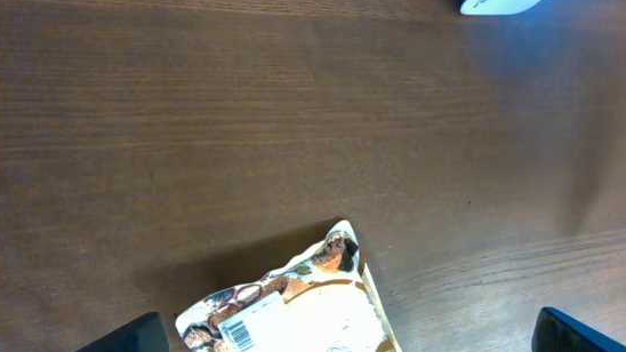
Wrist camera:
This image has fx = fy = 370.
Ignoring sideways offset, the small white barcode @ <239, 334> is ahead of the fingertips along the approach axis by 12.9 centimeters.
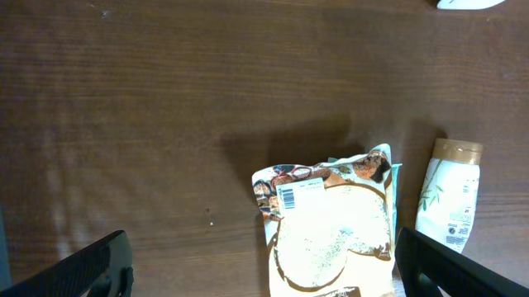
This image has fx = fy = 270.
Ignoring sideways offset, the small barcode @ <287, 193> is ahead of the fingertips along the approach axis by 15.9 centimeters.
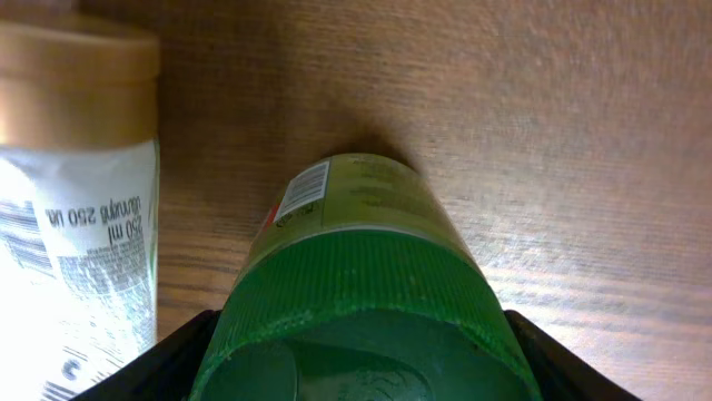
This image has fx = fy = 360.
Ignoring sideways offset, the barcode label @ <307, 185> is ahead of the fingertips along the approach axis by 2.7 centimeters.
